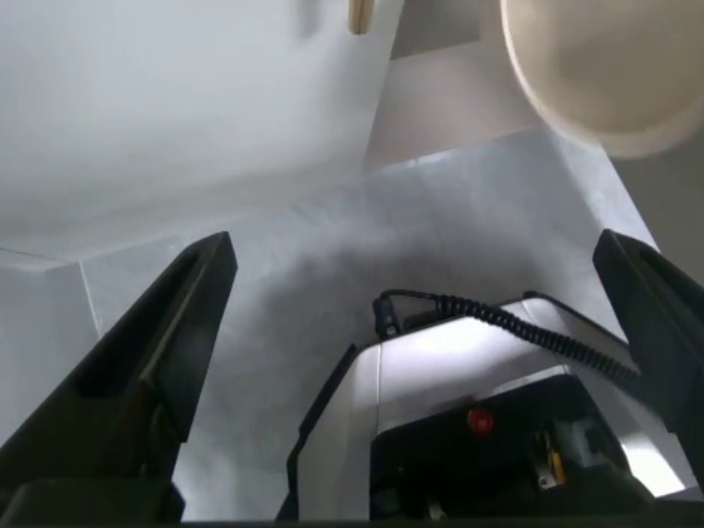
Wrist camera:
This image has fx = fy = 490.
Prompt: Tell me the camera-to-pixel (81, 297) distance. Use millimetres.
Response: 719

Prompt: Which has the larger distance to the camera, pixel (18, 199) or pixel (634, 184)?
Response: pixel (634, 184)

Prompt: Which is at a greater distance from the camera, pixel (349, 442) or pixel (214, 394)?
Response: pixel (214, 394)

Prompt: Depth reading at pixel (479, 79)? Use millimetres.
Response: 688

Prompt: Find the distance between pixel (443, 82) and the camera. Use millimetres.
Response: 683

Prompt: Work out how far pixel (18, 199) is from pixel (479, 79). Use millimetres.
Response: 582

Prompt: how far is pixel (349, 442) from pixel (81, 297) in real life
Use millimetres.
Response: 452

